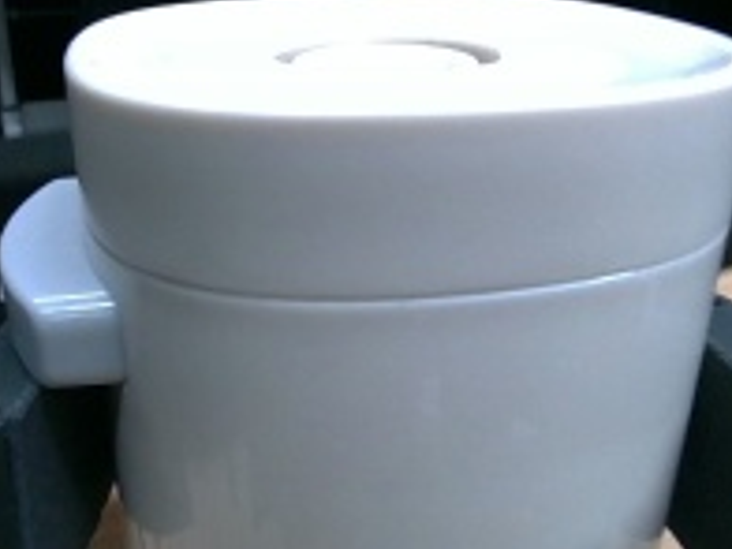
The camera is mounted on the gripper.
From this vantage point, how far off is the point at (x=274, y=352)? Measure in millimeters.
62 mm
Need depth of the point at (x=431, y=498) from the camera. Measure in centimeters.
7 cm
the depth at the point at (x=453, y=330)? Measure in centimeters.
6 cm
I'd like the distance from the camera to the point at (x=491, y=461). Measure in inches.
3 in
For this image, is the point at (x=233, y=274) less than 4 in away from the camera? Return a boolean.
true
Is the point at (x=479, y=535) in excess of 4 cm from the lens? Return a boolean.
true
